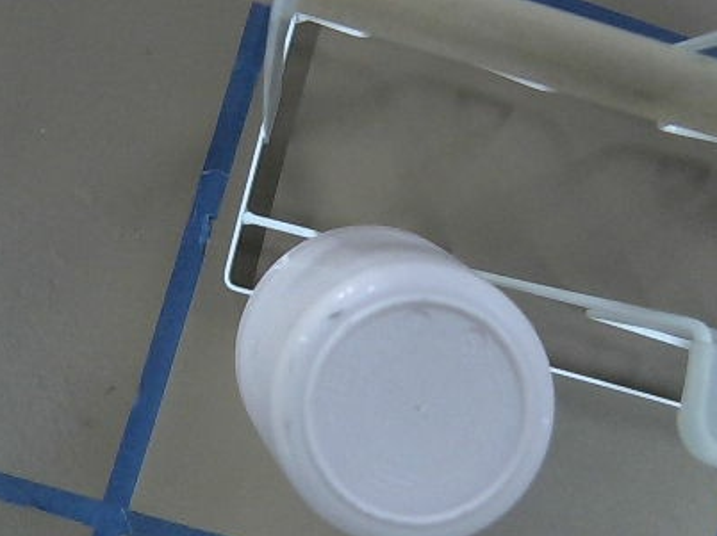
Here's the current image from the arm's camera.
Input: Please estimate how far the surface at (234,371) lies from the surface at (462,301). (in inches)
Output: 6.7
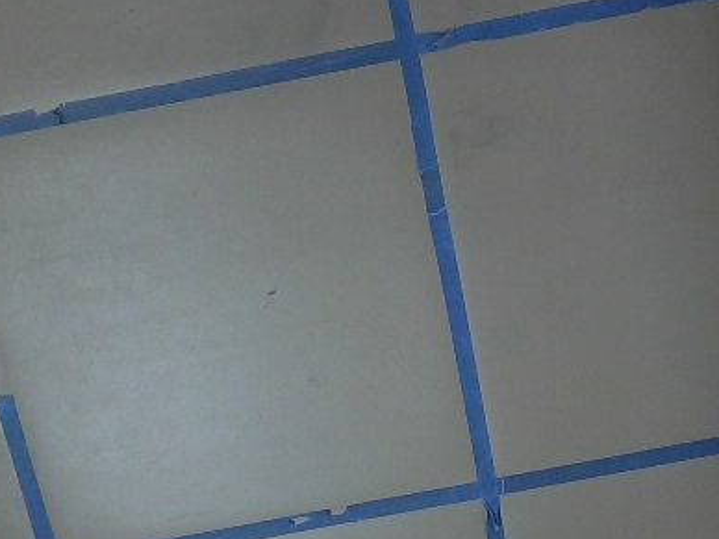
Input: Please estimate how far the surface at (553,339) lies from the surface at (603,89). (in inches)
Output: 5.2
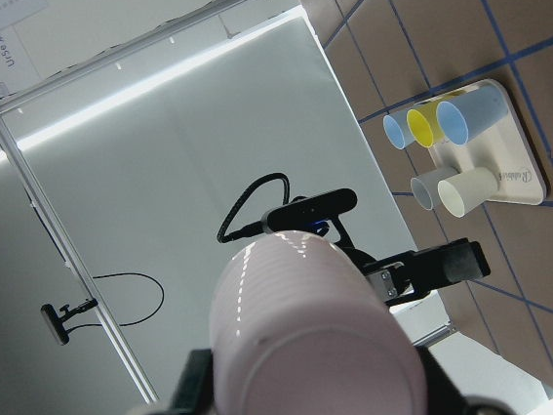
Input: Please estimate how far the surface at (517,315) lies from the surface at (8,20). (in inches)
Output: 100.1
